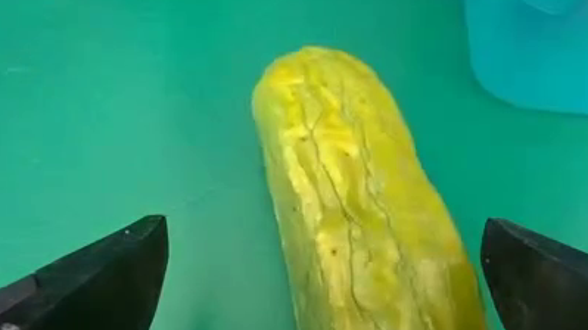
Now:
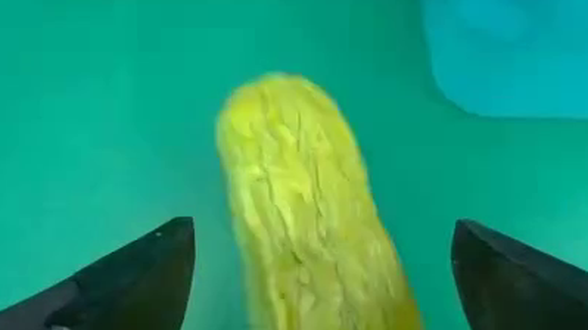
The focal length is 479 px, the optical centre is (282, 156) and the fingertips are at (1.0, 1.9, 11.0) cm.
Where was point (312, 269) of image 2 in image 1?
[363, 225]
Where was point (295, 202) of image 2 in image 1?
[342, 160]
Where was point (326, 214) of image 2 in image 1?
[374, 173]
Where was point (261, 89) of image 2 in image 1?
[302, 58]
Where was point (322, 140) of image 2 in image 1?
[365, 103]
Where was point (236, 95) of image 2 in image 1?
[276, 64]
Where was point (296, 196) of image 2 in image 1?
[343, 155]
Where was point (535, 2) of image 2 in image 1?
out of view
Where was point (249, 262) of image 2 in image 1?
[295, 222]
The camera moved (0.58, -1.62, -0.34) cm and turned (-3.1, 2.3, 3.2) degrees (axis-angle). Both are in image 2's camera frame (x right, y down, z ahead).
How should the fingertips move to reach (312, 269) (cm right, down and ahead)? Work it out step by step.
Match in image 1: (363, 225)
Lens distortion: small
Without the rotation = (363, 225) rotated by (3.1, -2.3, -3.2) degrees = (346, 194)
Disparity in y = 194 − 269 = -75 px
Pixels from centre = 194 − 156 = 38 px
Depth = (focal length × move down − pixels from centre × move ahead) / disparity = (479 × (-1.62) − 38 × (-0.34)) / (-75) = (-775.98 − (-12.92)) / (-75) = -763.06 / (-75) = 10.2 cm
Right of the camera = (x − centre x) × depth / focal length = (312 − 282) × 10.2 / 479 = 0.6 cm
Down from the camera = (y − centre y) × depth / focal length = (269 − 156) × 10.2 / 479 = 2.4 cm
Offset = (right, down, depth) − fingertips = (0.6, 2.4, 10.2) − (1.0, 1.9, 11.0) = (-0.4, 0.5, -0.8) cm
Between the fingers? yes
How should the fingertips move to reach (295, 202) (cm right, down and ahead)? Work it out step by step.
Match in image 1: (342, 160)
Lens distortion: small
Without the rotation = (342, 160) rotated by (3.1, -2.3, -3.2) degrees = (322, 131)
Disparity in y = 131 − 202 = -71 px
Pixels from centre = 131 − 156 = -25 px
Depth = (focal length × move down − pixels from centre × move ahead) / disparity = (479 × (-1.62) − (-25) × (-0.34)) / (-71) = (-775.98 − 8.5) / (-71) = -784.48 / (-71) = 11.0 cm
Right of the camera = (x − centre x) × depth / focal length = (295 − 282) × 11.0 / 479 = 0.3 cm
Down from the camera = (y − centre y) × depth / focal length = (202 − 156) × 11.0 / 479 = 1.1 cm
Offset = (right, down, depth) − fingertips = (0.3, 1.1, 11.0) − (1.0, 1.9, 11.0) = (-0.7, -0.8, 0.0) cm
Between the fingers? yes
